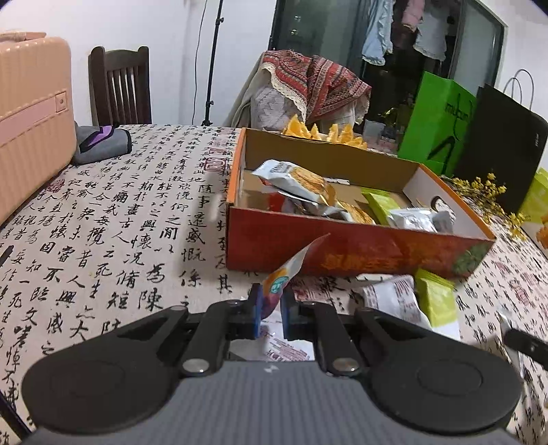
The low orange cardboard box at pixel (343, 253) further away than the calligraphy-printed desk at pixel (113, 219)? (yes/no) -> no
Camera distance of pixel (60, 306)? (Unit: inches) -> Close to 6.2 in.
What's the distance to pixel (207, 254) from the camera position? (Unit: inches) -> Somewhere near 9.6 in.
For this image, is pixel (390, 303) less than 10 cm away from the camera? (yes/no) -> no
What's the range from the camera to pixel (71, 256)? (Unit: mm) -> 203 mm.
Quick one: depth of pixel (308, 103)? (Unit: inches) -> I'd estimate 39.2 in.
